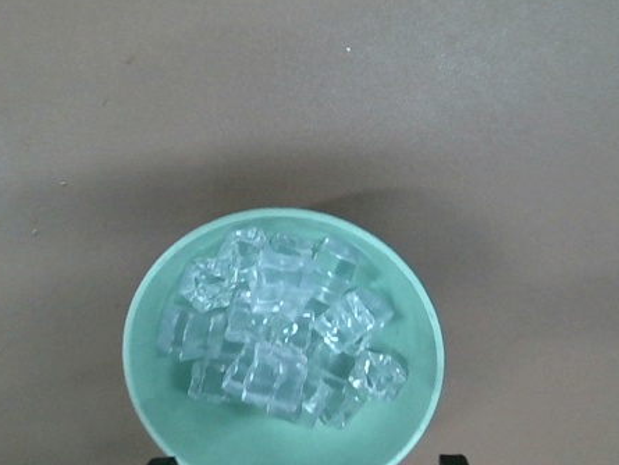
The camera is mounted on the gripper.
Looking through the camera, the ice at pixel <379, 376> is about 0.257 m away.
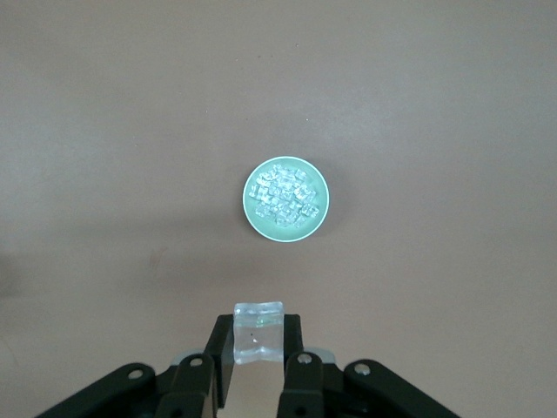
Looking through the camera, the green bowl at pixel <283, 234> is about 0.553 m away.
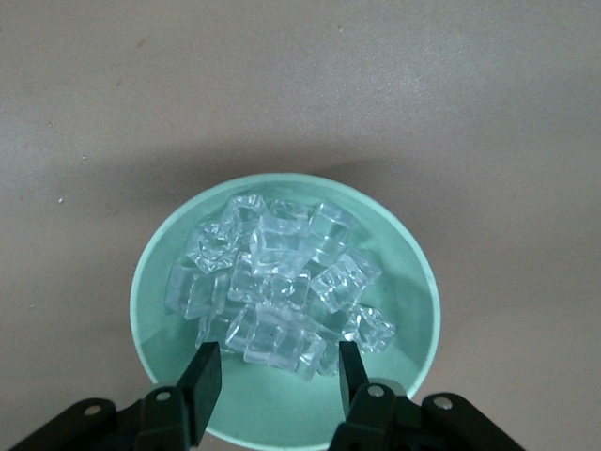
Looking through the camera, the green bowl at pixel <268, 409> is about 0.191 m away.
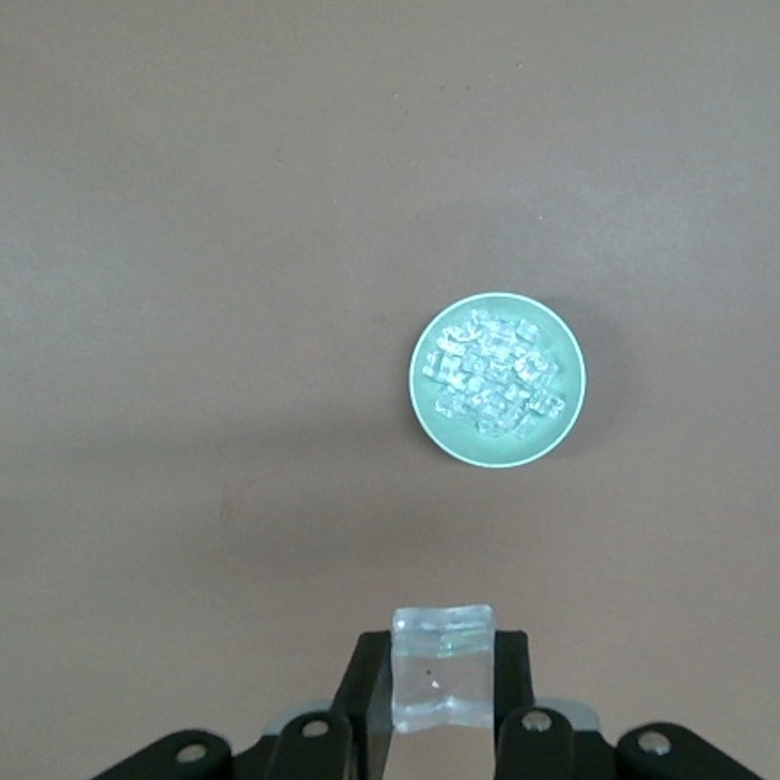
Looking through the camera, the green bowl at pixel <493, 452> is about 0.553 m away.
